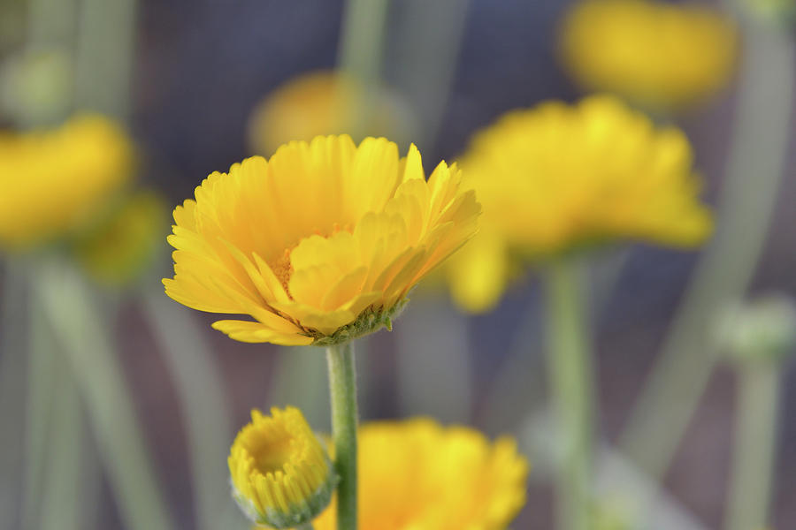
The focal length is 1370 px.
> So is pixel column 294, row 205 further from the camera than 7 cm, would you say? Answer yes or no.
Yes
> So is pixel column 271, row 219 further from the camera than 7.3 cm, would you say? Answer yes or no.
Yes
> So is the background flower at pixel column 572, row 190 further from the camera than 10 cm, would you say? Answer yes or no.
Yes
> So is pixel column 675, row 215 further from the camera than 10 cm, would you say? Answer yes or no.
Yes
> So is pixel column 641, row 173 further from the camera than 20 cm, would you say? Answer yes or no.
Yes
